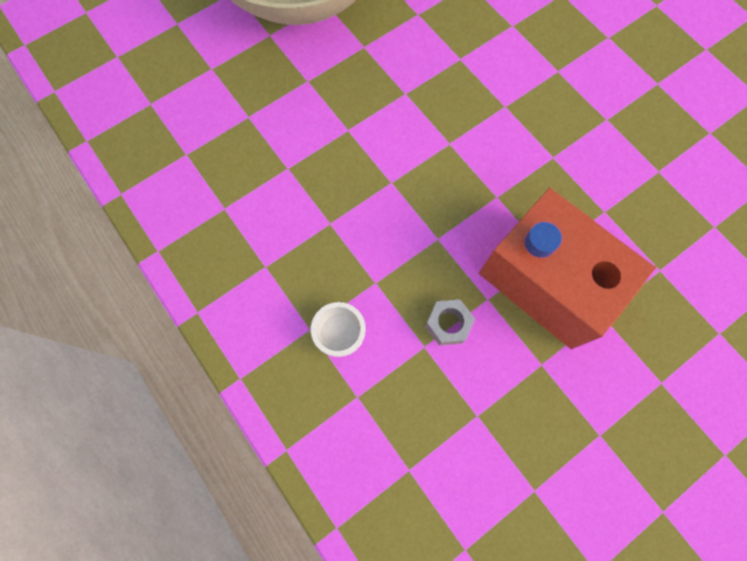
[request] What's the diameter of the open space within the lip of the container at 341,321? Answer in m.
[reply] about 0.03 m
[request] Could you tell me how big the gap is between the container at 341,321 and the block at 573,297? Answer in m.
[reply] about 0.08 m
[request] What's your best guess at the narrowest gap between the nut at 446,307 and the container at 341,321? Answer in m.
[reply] about 0.04 m
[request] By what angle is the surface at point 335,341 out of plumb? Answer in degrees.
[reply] about 89°
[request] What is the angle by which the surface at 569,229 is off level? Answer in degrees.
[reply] about 0°
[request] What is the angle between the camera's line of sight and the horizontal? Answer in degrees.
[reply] about 73°
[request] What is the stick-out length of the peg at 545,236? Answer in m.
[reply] about 0.01 m
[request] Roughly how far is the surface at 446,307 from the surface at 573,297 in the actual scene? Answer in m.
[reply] about 0.07 m
